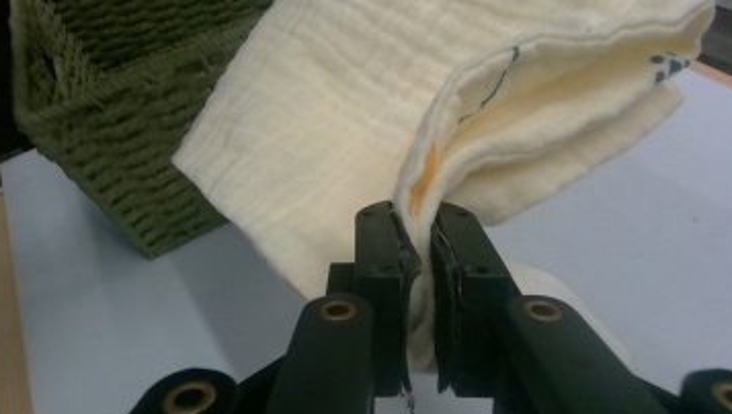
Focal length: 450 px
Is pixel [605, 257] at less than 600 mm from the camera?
Yes.
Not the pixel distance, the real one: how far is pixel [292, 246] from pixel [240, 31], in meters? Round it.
0.15 m.
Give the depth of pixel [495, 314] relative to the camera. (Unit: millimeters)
74 mm.
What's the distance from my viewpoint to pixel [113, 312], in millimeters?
271 mm.
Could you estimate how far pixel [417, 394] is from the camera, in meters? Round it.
0.22 m.
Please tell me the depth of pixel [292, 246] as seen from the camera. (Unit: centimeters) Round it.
13 cm.
